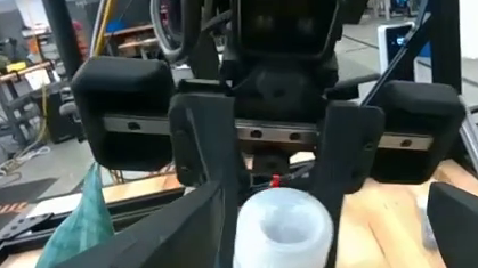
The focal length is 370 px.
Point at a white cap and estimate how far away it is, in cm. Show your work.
Position in the image: (284, 233)
Edges: (236, 234), (328, 246)
Size in the image = sqrt((328 - 236)**2 + (246 - 234)**2) = 93 px
True size ~ 3.1 cm
Distance = focal length * true size / size in the image = 370 * 3.1 / 93 = 12.3 cm
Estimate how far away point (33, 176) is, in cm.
304.6
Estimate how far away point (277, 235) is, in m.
0.12
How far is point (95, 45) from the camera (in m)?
1.02
